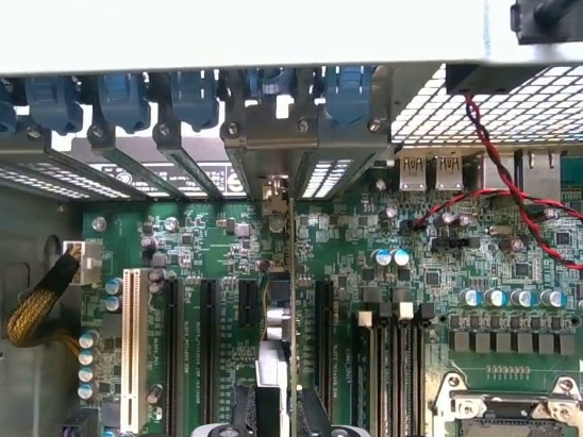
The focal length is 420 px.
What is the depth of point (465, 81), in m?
0.093
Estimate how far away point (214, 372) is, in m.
0.227
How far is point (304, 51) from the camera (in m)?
0.079
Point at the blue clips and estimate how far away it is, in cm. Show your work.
Position in the image: (127, 100)
Edge pixels: (101, 107), (146, 98)
Size in the image = sqrt((146 - 101)^2 + (107 - 98)^2) = 46 px
Physical size: about 1.2 cm
Depth = focal length * physical size / size in the image = 420 * 1.2 / 46 = 11.0 cm
